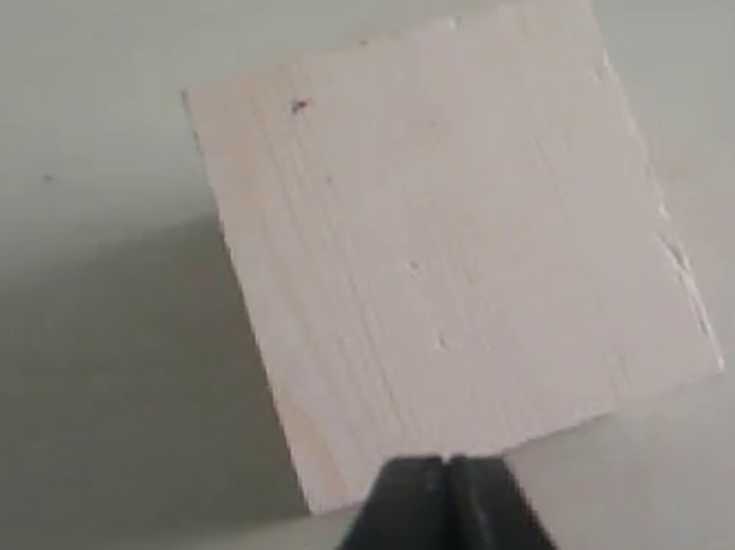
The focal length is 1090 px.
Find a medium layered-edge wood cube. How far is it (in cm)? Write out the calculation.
Position in the image: (456, 247)
Opposite edges: (246, 305), (651, 170)
Size in the image = sqrt((651 - 246)**2 + (305 - 170)**2) = 427 px
Real size ~ 7.8 cm
Depth = focal length * real size / size in the image = 1090 * 7.8 / 427 = 19.9 cm
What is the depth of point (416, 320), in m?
0.191
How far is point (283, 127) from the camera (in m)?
0.198
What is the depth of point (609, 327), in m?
0.195
